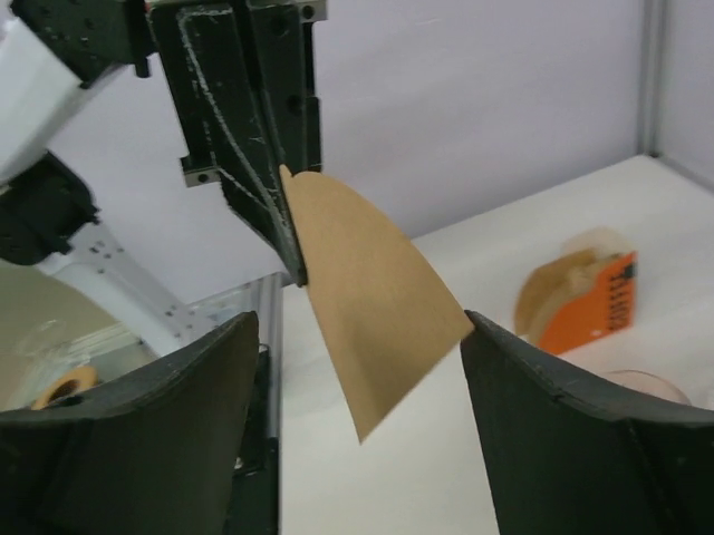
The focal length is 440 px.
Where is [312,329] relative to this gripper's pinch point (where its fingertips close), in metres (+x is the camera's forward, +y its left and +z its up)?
(0.573, 0.080, -0.081)

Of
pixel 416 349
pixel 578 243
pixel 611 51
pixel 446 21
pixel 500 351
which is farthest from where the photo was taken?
pixel 611 51

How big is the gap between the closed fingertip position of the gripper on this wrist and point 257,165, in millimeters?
92

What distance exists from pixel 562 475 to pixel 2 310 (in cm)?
125.1

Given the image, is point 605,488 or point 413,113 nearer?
point 605,488

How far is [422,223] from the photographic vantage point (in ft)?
2.759

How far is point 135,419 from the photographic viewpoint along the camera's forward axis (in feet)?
0.229

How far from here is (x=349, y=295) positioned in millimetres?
153

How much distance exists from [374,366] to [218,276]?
30.92 inches

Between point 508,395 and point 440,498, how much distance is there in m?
0.419

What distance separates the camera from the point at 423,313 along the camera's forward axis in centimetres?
12.8

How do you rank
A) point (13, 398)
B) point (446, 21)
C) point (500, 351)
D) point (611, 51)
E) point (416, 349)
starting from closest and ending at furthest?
point (500, 351) < point (416, 349) < point (446, 21) < point (611, 51) < point (13, 398)

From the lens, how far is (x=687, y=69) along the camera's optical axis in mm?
633

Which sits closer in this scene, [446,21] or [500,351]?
[500,351]

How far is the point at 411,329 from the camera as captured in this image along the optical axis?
5.15 inches

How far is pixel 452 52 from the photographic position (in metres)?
0.660

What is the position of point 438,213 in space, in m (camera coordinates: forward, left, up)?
(0.830, -0.146, 0.108)

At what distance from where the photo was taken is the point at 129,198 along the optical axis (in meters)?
0.757

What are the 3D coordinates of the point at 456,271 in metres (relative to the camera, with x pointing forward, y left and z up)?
(0.711, -0.154, -0.002)

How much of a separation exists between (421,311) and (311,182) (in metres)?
0.063

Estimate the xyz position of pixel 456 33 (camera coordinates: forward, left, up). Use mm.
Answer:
(644, -141, 352)

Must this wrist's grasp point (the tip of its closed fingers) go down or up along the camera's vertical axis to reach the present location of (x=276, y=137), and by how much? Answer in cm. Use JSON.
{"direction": "up", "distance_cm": 7.7}

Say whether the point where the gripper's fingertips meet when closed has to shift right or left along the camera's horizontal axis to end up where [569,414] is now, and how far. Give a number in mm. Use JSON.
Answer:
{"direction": "right", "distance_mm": 36}

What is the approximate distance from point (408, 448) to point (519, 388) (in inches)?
18.00

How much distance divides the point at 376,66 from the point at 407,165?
6.84 inches

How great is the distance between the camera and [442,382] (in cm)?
56.4
